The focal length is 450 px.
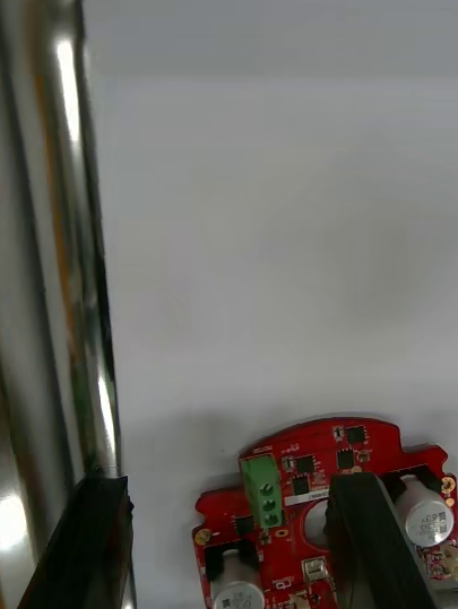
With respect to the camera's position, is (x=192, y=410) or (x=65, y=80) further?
(x=192, y=410)

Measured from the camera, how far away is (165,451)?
0.14 metres

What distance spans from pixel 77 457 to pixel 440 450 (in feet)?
0.39

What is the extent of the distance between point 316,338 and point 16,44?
0.357 ft

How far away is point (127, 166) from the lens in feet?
0.38

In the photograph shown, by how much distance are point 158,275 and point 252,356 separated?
1.48 inches

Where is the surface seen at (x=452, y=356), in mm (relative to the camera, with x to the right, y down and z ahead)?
(72, 17, 143)

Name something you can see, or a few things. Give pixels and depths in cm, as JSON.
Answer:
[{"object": "board", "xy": [314, 472], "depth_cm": 14.8}]

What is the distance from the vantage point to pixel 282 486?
14.7 centimetres

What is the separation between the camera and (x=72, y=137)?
0.11 m

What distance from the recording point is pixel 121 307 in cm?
12.7

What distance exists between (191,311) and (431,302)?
0.07m

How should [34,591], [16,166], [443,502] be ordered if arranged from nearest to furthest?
[34,591] < [16,166] < [443,502]

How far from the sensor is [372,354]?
140 mm

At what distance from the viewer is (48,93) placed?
104mm

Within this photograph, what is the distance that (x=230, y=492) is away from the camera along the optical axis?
5.80 inches

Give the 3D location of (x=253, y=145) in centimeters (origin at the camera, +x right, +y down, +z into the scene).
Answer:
(0.7, -4.2, 11.6)

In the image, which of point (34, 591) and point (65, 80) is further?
point (65, 80)
